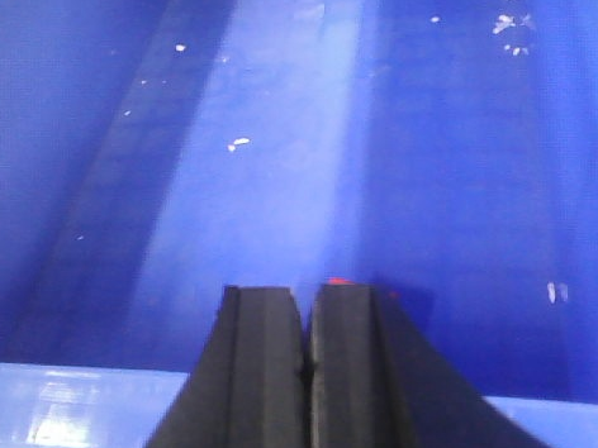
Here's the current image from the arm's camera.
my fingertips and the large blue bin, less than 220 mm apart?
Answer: no
